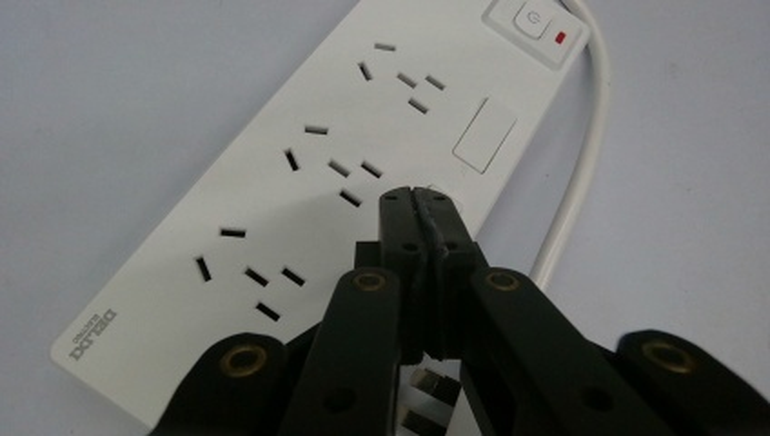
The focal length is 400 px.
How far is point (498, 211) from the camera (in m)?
0.166
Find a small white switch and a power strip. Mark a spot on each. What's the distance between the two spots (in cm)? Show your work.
Small white switch: at (491, 126), depth ≈ 14.7 cm
Power strip: at (409, 106), depth ≈ 14.4 cm
Difference in the image plane ≈ 3.1 cm
Depth difference = 14.7 - 14.4 = 0.3 cm
Distance = sqrt(difference in the image plane^2 + depth difference^2) = sqrt(3.1^2 + 0.3^2) = 3.1 cm
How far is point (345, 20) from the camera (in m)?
0.149
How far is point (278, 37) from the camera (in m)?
0.169
